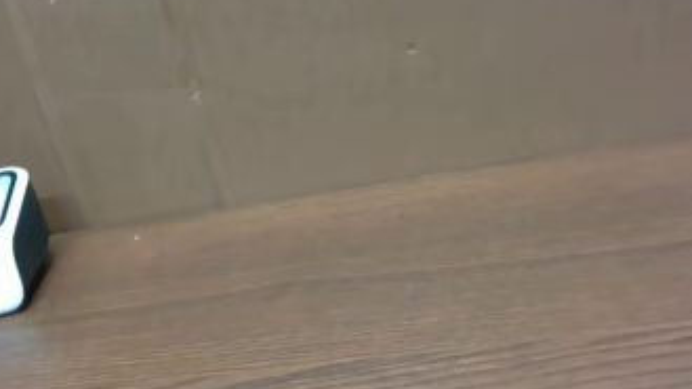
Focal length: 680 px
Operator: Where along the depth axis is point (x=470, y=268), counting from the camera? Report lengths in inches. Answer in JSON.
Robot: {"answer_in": 18.8}
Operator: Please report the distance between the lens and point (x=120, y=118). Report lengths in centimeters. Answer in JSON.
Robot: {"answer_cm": 61.8}
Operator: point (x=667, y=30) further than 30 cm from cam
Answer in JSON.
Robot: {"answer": true}
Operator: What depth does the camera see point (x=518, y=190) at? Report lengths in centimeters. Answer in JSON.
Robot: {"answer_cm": 57.2}
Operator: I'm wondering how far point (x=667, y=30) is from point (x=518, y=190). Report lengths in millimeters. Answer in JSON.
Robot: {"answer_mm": 170}
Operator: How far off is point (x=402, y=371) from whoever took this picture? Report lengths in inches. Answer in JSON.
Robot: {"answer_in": 15.3}
